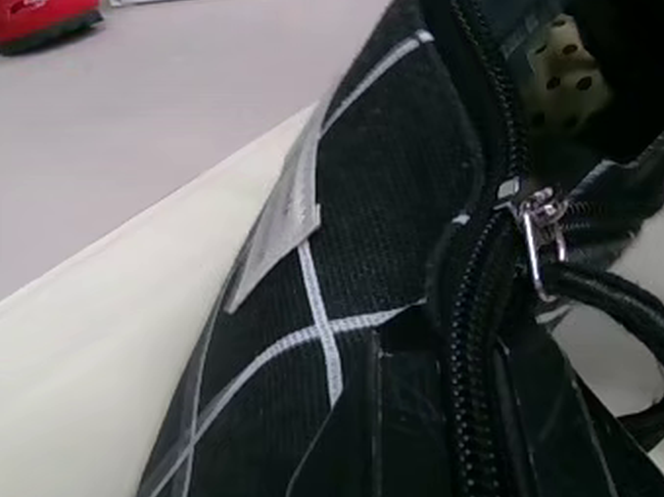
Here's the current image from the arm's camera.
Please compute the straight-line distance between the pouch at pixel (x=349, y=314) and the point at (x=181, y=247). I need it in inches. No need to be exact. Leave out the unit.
7
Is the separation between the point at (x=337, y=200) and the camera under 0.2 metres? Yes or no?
yes
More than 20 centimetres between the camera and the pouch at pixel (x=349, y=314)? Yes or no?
no
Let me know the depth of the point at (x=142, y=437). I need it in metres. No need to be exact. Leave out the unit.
0.21
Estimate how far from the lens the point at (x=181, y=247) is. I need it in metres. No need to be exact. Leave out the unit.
0.29
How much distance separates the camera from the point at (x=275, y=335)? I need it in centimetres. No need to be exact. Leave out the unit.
12
